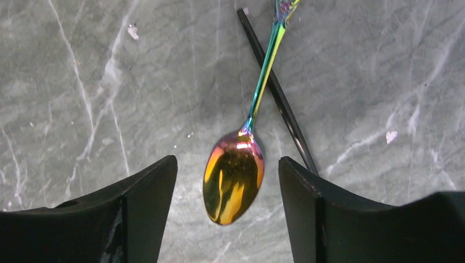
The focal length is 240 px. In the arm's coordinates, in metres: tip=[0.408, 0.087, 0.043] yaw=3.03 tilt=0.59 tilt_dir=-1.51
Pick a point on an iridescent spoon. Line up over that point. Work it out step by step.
Iridescent spoon: pixel (234, 170)
Where the gripper would land: (231, 148)
Offset right in the image ≈ 0.003 m
Offset up in the image ≈ -0.014 m
Image right, in the arm's axes = (cos(yaw), sin(yaw)) = (cos(3.03), sin(3.03)) = (-0.994, 0.111)
Image up, in the arm's axes = (-sin(yaw), cos(yaw)) = (-0.111, -0.994)
Move = offset right * image right + offset up * image up = 0.003 * (-0.994, 0.111) + (-0.014) * (-0.111, -0.994) = (-0.001, 0.014) m
Goal = tip + move = (0.408, 0.087) + (-0.001, 0.014) = (0.407, 0.101) m
Length of the move = sqrt((-0.001)^2 + 0.014^2) = 0.014 m
Already lined up (within 0.02 m)? 0.014 < 0.02, so yes
